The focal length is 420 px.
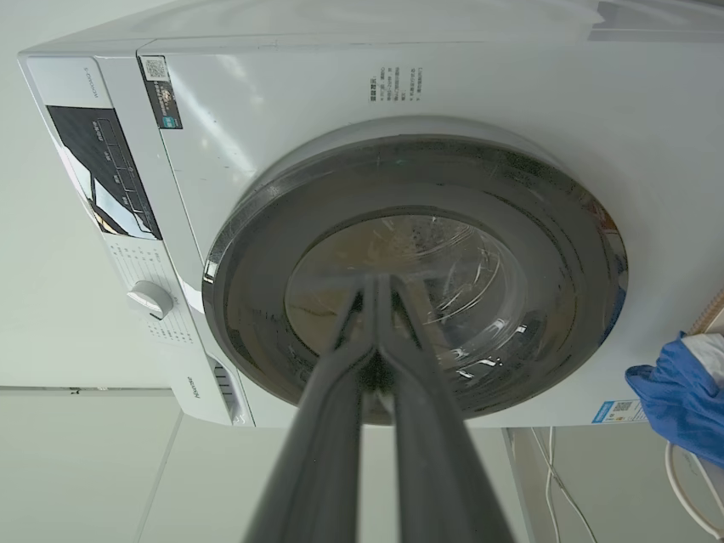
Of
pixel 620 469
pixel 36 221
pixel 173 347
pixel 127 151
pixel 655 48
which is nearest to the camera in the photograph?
pixel 655 48

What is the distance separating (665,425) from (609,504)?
56.8 centimetres

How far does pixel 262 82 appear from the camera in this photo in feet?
1.211

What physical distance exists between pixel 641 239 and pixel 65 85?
24.26 inches

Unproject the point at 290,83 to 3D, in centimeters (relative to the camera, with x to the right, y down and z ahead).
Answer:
(-6.4, -16.7, 37.0)

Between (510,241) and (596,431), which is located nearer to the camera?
(510,241)

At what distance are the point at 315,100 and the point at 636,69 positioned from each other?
28.9 cm

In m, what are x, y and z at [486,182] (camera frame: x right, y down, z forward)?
(0.109, -0.079, 0.365)

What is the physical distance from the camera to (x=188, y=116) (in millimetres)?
390

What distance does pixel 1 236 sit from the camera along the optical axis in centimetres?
109.4

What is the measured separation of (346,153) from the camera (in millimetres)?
347

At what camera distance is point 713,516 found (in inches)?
17.52

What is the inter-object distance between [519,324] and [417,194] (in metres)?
0.260

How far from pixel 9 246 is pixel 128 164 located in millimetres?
983

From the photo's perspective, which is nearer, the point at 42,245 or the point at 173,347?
the point at 173,347

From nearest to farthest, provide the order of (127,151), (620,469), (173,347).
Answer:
(127,151)
(173,347)
(620,469)

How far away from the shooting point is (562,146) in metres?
0.404

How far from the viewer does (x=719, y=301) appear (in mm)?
430

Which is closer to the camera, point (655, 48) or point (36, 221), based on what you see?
point (655, 48)

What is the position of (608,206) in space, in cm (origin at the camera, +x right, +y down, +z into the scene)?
(26.7, -7.0, 44.5)

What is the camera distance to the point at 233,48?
0.353 meters

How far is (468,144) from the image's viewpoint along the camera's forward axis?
1.113ft

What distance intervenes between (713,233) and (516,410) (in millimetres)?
387
